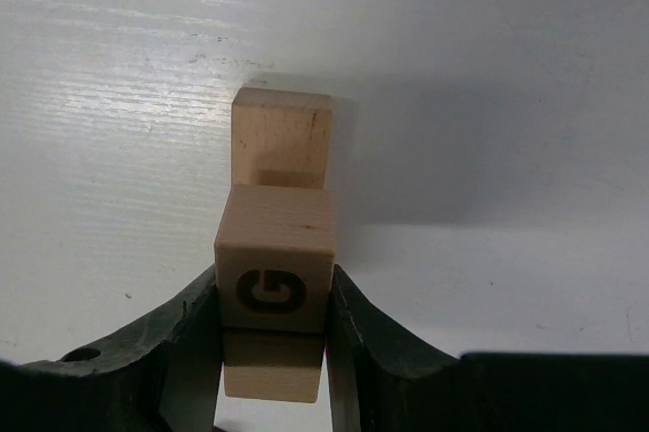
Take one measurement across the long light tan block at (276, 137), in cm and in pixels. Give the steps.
Real span ≈ 2.9 cm
Endpoints: (232, 135), (328, 141)
Span in pixels = √((328 - 232)² + (141 - 135)²) = 96 px
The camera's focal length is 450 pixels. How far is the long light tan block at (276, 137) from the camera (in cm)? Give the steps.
Distance from the camera = focal length × real span / span in pixels = 450 × 2.9 / 96 = 13.6 cm
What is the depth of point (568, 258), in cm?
17.1
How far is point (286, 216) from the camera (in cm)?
12.3
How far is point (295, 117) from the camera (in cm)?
12.9
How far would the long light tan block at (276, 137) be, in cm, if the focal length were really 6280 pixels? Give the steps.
Distance from the camera = focal length × real span / span in pixels = 6280 × 2.9 / 96 = 189.7 cm
